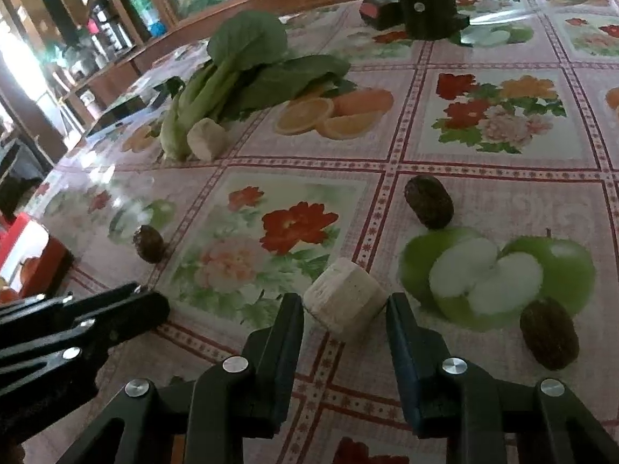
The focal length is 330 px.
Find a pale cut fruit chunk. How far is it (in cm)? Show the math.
Pixel: (344, 303)
Opposite edges: (321, 325), (368, 273)
Size in the image = sqrt((368 - 321)**2 + (325 - 273)**2) = 70 px
True size ~ 2.5 cm
Distance = focal length * true size / size in the image = 330 * 2.5 / 70 = 11.8 cm
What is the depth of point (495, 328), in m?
0.11
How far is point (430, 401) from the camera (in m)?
0.07
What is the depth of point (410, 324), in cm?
9.6
